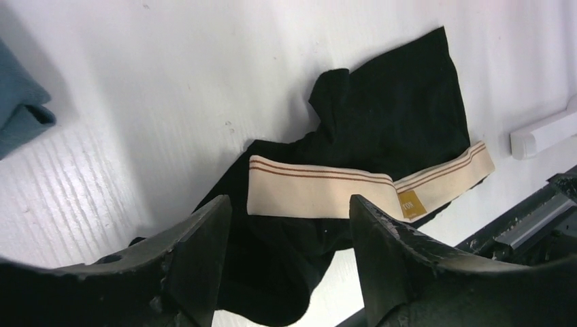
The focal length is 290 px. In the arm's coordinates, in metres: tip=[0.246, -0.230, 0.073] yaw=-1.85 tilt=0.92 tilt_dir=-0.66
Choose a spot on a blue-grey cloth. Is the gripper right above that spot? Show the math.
Blue-grey cloth: at (26, 118)
Spot straight below the gripper: (267, 193)
Error right in the image ~ -0.112 m
Error up in the image ~ 0.041 m
Image right, in the arm's axes = (cos(yaw), sin(yaw)) = (cos(-1.85), sin(-1.85)) = (-0.276, -0.961)
Image up, in the arm's axes = (-sin(yaw), cos(yaw)) = (0.961, -0.276)
Move = error right * image right + error up * image up = -0.112 * (-0.276, -0.961) + 0.041 * (0.961, -0.276) = (0.070, 0.096) m
New position = tip + move = (0.246, -0.230) + (0.070, 0.096) = (0.316, -0.134) m
Length of the move = sqrt(0.070**2 + 0.096**2) = 0.119 m
Lined up (within 0.02 m)? 0.119 >= 0.02, so no
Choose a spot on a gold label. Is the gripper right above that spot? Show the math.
Gold label: at (411, 206)
Spot straight below the gripper: (267, 193)
Error right in the image ~ 0.141 m
Error up in the image ~ -0.024 m
Image right, in the arm's axes = (cos(yaw), sin(yaw)) = (cos(-1.85), sin(-1.85)) = (-0.276, -0.961)
Image up, in the arm's axes = (-sin(yaw), cos(yaw)) = (0.961, -0.276)
Move = error right * image right + error up * image up = 0.141 * (-0.276, -0.961) + (-0.024) * (0.961, -0.276) = (-0.062, -0.129) m
New position = tip + move = (0.246, -0.230) + (-0.062, -0.129) = (0.184, -0.359) m
Length of the move = sqrt((-0.062)**2 + (-0.129)**2) = 0.143 m
Lined up (within 0.02 m)? 0.143 >= 0.02, so no
